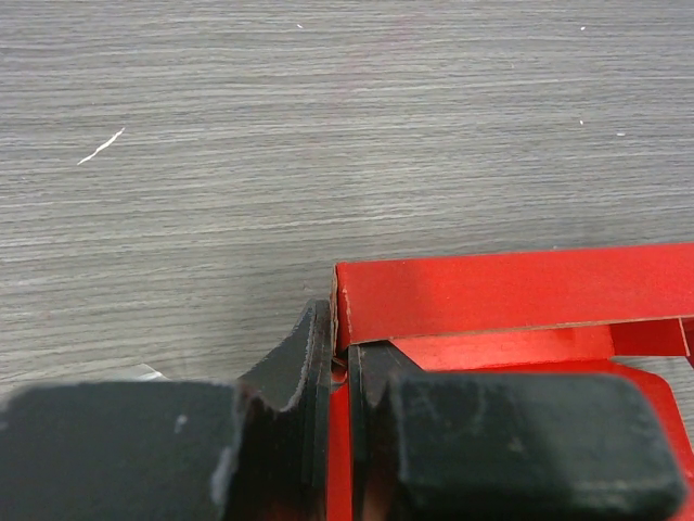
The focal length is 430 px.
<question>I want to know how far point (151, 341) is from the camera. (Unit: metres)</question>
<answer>around 0.18 metres</answer>
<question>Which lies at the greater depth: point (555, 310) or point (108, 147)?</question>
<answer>point (108, 147)</answer>
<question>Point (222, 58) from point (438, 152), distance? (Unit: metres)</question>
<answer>around 0.12 metres</answer>
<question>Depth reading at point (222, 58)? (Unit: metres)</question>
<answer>around 0.21 metres</answer>
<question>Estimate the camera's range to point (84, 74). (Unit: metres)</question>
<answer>around 0.20 metres</answer>
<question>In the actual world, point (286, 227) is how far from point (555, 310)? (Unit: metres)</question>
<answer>around 0.12 metres</answer>
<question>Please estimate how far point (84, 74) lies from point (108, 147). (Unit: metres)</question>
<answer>around 0.04 metres</answer>
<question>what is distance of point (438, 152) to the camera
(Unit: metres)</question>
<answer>around 0.21 metres</answer>
